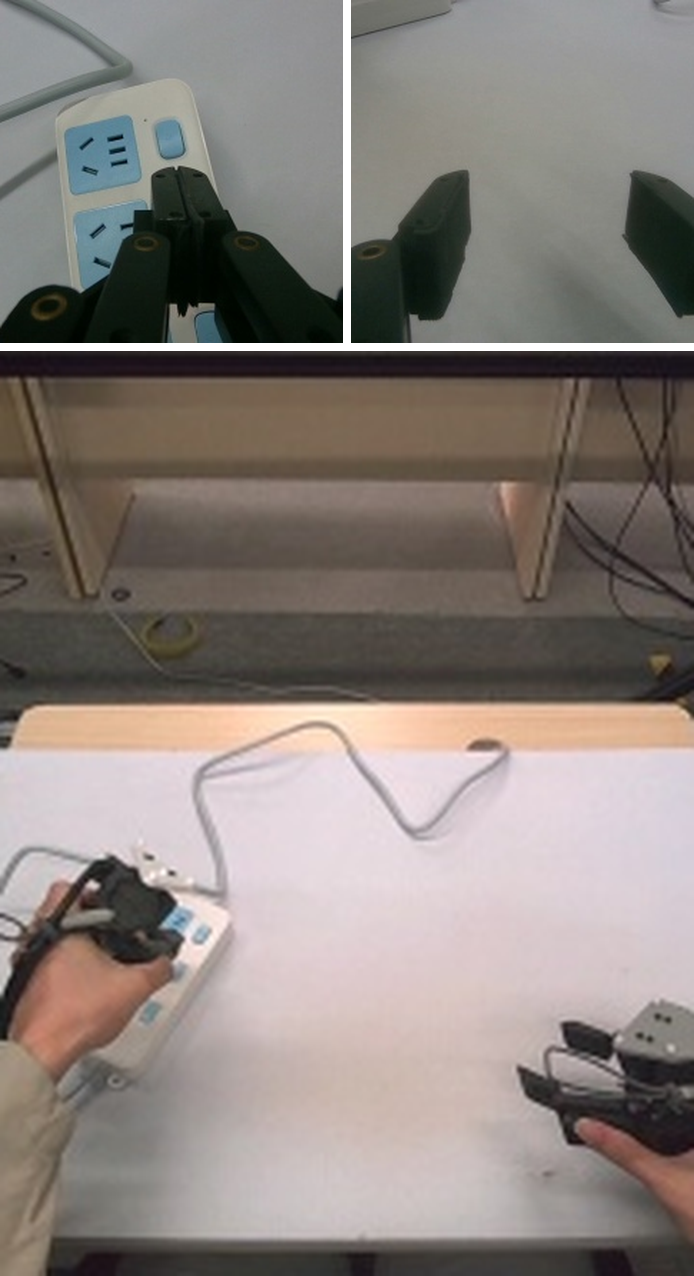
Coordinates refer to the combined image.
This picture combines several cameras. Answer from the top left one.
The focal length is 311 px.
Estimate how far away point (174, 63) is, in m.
0.191
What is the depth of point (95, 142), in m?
0.150
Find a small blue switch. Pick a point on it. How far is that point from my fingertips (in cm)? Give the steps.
Where the fingertips would meet: pixel (178, 192), depth ~ 11.4 cm
Small blue switch: pixel (169, 136), depth ~ 14.5 cm
Forward = object depth - fingertip depth = 14.5 - 11.4 = 3.1 cm
Right of the fingertips ~ -0.1 cm
Down from the fingertips ~ -2.4 cm
Total distance = sqrt(forward**2 + right**2 + down**2) = sqrt(3.1**2 + (-0.1)**2 + (-2.4)**2) = 3.9 cm
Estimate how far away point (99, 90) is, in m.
0.193
